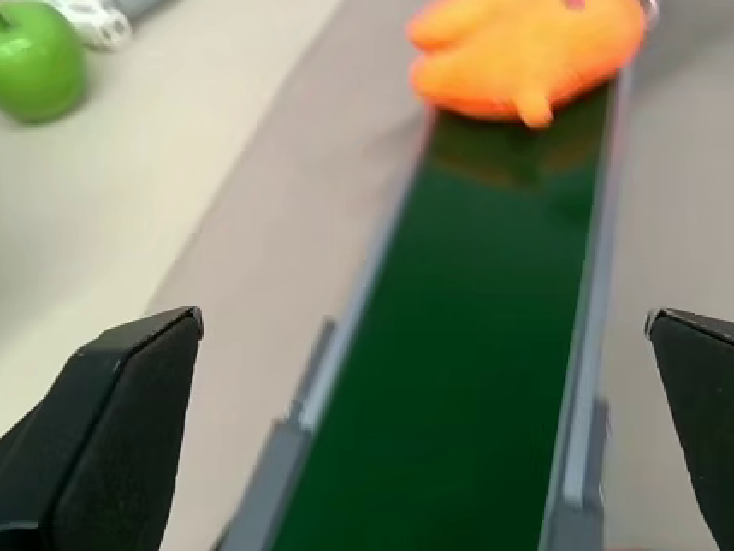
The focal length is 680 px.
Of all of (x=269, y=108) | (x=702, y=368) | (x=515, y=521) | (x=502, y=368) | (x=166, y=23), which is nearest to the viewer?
(x=702, y=368)

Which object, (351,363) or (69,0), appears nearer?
(351,363)

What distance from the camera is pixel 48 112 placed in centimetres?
44.9

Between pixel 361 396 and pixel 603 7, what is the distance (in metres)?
0.207

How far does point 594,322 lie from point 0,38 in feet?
1.292

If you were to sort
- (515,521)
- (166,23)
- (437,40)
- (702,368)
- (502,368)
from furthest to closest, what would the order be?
(166,23), (437,40), (502,368), (515,521), (702,368)

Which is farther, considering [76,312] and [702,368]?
[76,312]

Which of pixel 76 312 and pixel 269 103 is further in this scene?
pixel 269 103

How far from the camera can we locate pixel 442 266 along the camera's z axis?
0.875 ft

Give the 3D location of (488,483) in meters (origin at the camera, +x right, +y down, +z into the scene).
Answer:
(0.038, 0.065, 0.209)

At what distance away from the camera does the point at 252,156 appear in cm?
42.7

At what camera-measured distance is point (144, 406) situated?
79mm

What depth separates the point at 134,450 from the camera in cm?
7.5

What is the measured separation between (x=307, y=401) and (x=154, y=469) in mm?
156

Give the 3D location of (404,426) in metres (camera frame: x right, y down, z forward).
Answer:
(0.012, 0.051, 0.225)

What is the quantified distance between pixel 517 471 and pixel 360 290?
9.2 centimetres

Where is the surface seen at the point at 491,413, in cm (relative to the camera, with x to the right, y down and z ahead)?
(4.2, 4.6, 22.4)

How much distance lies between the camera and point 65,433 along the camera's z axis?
0.215 ft

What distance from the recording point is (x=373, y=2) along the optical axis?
0.527m

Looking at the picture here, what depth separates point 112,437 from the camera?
0.069 meters

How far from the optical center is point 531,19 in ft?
1.008

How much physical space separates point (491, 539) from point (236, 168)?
0.290 metres

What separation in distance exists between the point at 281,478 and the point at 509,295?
0.106 m
